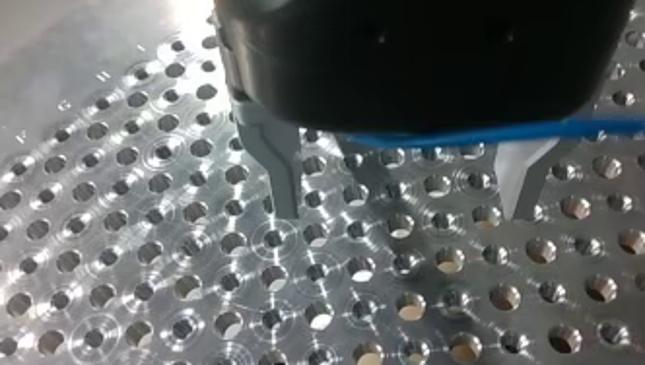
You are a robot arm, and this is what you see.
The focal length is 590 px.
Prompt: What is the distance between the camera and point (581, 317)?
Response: Roughly 170mm

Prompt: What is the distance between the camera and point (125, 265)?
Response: Roughly 204mm

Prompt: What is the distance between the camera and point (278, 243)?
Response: Roughly 199mm

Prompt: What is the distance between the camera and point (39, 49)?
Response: Roughly 271mm

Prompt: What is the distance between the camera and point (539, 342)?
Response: Roughly 168mm

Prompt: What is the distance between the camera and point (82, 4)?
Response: Roughly 284mm

